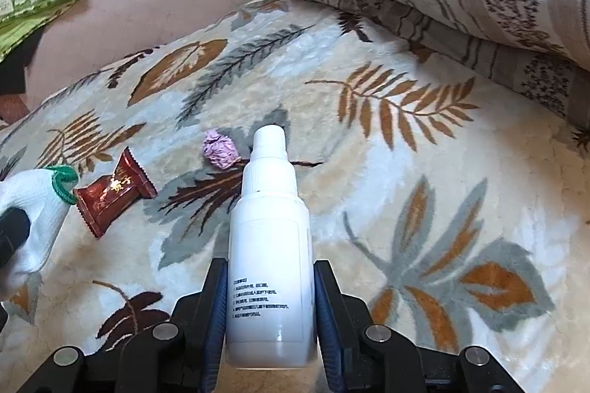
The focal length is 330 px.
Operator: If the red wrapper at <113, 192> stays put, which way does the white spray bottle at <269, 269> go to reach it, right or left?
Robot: left
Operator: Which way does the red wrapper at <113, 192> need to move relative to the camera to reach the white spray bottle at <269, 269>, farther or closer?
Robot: closer
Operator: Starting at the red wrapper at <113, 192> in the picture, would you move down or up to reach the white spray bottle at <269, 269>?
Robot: down
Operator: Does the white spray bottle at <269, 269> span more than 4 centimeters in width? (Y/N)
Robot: N
